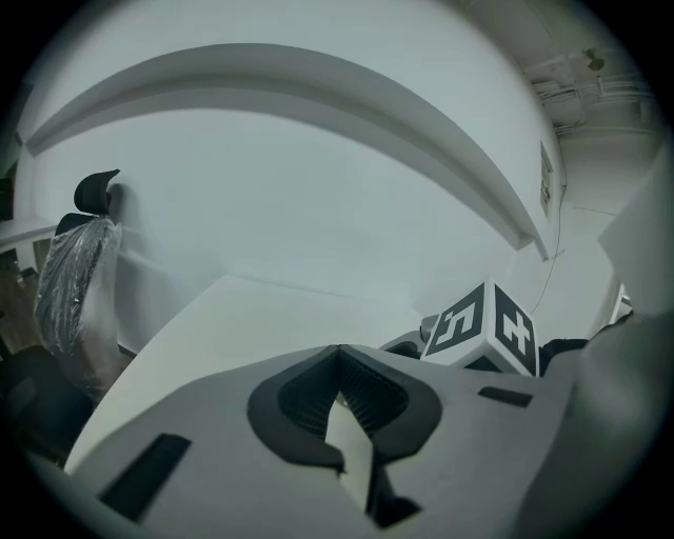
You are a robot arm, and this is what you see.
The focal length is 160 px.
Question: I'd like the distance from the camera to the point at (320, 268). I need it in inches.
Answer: 22.4 in

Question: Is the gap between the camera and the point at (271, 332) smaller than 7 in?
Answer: No

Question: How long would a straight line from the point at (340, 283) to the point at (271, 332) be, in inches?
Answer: 13.2 in

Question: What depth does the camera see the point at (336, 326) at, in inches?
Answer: 16.4 in

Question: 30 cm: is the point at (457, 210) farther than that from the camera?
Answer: Yes

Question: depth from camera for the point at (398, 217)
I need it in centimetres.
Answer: 56.9 cm

